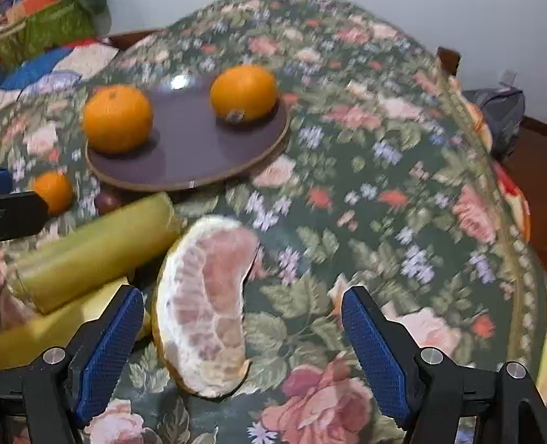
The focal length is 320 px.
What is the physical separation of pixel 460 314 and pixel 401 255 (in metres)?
0.06

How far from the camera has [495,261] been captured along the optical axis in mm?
220

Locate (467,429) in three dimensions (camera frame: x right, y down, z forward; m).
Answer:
(0.126, 0.129, 0.142)

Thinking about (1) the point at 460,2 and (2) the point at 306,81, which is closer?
(2) the point at 306,81

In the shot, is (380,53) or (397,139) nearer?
(397,139)

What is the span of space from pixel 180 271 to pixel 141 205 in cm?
4.9

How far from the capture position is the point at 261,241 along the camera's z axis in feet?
0.69

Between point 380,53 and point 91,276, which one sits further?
point 380,53

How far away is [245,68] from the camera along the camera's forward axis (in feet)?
0.89

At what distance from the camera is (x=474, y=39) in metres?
1.11

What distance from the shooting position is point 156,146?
0.28 metres

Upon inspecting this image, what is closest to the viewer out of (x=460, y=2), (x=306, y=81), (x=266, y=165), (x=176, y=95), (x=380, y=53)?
(x=266, y=165)

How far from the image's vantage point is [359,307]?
0.10 m

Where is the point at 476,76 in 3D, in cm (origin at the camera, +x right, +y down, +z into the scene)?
(105.7, -71.5, 126.5)

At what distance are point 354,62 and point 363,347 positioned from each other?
430 millimetres

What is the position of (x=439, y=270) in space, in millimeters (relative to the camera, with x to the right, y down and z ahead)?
(123, 36, 212)

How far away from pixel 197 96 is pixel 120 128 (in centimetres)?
11.6

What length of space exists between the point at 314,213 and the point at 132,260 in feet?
0.41

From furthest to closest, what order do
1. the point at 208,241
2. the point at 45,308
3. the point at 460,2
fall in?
the point at 460,2
the point at 208,241
the point at 45,308

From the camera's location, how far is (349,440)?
14.0 cm

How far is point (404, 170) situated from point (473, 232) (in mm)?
85

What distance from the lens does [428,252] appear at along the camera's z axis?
0.719 ft

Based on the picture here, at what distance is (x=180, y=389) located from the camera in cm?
14.6
